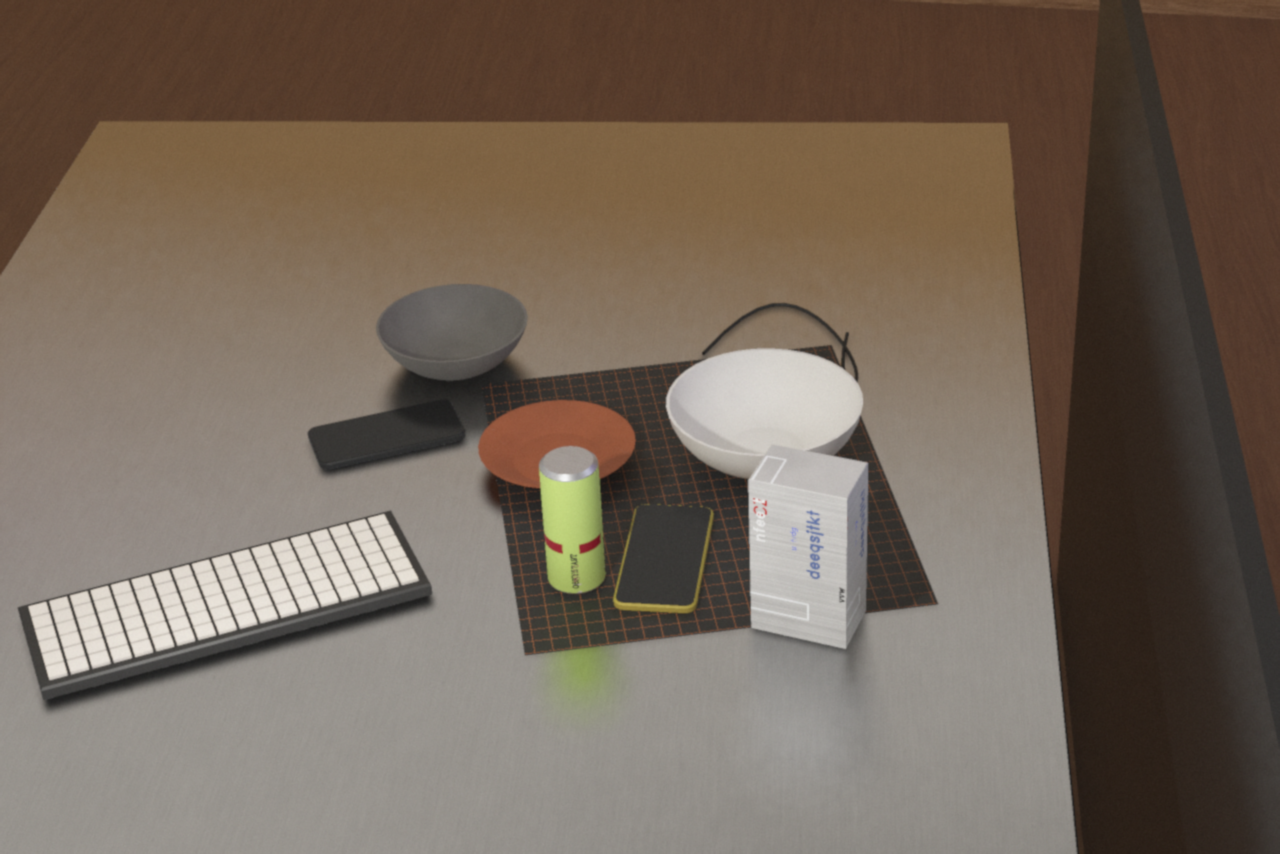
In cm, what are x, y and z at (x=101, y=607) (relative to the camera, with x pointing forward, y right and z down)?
(208.2, -49.2, 16.5)

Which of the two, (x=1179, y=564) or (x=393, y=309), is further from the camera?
(x=393, y=309)

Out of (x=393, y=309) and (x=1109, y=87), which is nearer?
(x=393, y=309)

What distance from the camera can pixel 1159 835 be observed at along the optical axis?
2105 mm

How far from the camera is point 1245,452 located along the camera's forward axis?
351.0 centimetres

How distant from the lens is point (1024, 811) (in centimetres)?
183.4

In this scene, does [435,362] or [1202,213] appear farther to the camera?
[1202,213]

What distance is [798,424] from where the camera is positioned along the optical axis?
230.0 centimetres

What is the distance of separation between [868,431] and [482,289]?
0.47 metres

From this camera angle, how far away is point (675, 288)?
255.2 centimetres

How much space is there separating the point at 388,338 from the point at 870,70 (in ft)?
8.15

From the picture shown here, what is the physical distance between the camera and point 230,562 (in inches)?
83.88

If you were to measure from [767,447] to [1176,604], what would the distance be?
45.3 centimetres

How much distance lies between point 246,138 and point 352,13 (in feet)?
7.31

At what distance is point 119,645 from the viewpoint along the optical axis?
6.675ft

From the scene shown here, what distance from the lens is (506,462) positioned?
2263 millimetres

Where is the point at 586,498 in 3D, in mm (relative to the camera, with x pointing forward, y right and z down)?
(2035, -48, 64)
